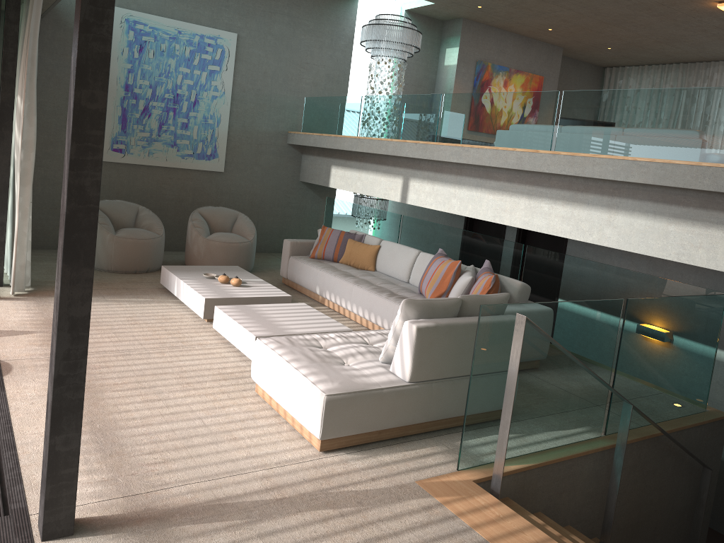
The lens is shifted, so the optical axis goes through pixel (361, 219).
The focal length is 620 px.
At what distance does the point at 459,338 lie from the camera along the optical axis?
4009mm

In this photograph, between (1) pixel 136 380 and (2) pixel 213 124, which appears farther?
(2) pixel 213 124

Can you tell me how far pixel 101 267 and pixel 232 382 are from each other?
12.0 feet

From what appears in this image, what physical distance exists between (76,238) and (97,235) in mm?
5307

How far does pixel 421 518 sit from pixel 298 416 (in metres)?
0.98

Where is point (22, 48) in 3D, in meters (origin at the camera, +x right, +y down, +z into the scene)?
(-3.40, -1.71, 6.25)

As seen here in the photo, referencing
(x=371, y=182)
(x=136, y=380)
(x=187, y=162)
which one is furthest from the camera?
(x=187, y=162)

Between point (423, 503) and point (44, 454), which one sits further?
point (423, 503)

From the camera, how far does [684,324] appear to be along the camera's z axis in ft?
15.4

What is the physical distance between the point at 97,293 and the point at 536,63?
9036 mm

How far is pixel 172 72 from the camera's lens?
8.79 meters

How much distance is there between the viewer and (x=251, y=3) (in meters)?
9.29

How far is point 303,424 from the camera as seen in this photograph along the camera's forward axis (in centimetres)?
367

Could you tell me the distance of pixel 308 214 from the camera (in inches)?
408

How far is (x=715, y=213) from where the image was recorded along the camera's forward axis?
15.2 ft

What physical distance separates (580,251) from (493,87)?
15.6 feet

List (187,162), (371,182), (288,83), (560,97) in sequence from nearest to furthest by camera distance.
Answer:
1. (371,182)
2. (187,162)
3. (288,83)
4. (560,97)

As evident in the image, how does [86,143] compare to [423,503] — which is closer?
[86,143]

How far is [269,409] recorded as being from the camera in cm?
411

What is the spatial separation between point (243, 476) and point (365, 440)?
82 cm

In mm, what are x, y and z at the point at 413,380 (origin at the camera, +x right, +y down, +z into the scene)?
(321, 994, 3859)

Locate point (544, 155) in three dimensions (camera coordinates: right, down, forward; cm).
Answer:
(165, -57, 564)

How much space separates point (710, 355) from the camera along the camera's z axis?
5.00 metres
